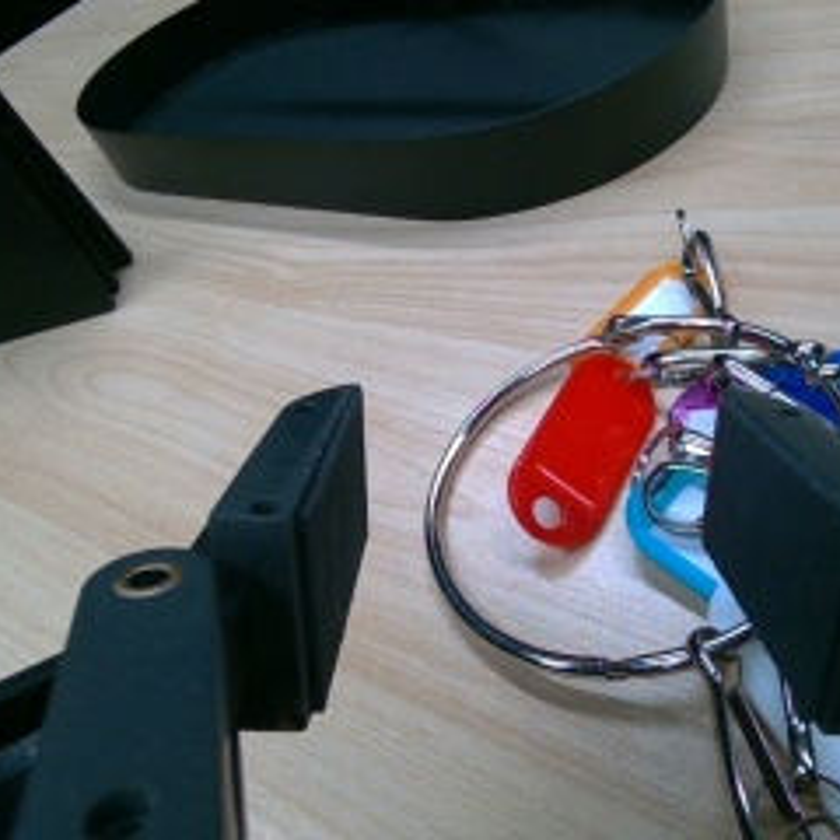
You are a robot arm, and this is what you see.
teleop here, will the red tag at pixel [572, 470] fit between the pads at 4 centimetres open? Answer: Yep
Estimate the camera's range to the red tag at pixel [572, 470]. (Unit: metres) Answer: 0.155
